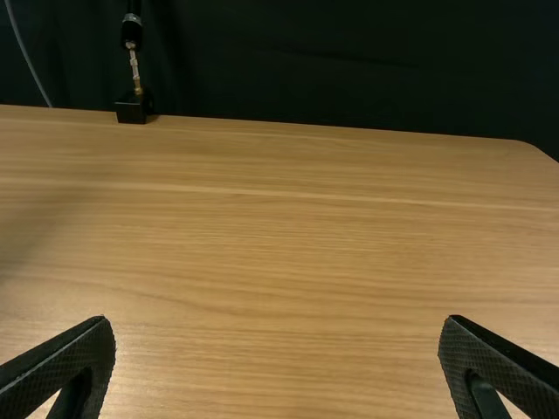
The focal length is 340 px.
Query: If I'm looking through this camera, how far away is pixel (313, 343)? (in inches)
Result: Around 10.1 inches.
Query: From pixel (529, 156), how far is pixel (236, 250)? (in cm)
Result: ~53.2 centimetres
